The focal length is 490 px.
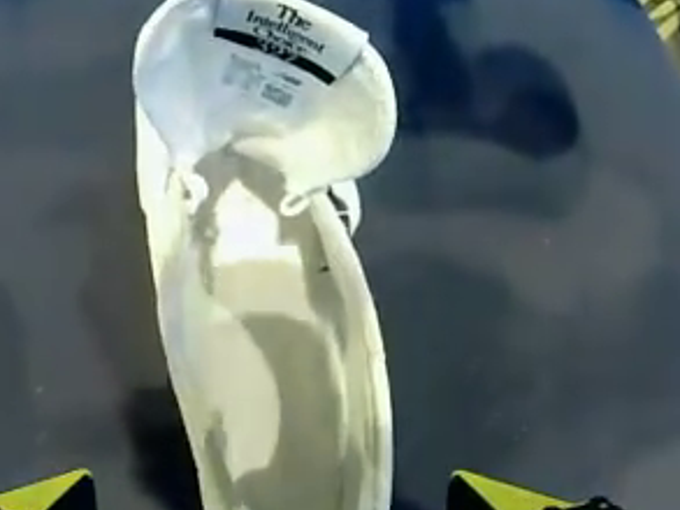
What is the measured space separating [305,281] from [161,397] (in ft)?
0.32

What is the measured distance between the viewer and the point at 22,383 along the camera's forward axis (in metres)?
0.22

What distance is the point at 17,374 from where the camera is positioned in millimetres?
223

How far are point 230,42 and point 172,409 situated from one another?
0.614ft

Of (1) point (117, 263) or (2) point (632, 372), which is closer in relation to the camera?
(1) point (117, 263)

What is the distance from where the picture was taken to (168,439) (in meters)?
0.23

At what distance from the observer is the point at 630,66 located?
13.87 inches

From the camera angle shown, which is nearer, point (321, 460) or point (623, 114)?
point (321, 460)

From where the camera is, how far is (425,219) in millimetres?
282

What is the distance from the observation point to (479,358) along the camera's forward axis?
268 millimetres

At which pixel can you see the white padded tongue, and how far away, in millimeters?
(261, 40), 120 millimeters

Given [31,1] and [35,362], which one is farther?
[31,1]

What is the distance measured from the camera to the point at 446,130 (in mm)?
300

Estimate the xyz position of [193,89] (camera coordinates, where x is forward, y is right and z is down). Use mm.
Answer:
(134, -42, -50)

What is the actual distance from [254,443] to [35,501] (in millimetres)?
170

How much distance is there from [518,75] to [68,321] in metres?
0.34

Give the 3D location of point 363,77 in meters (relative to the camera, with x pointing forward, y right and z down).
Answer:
(0.119, 0.007, -0.045)

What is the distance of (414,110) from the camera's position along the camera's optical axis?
0.30m
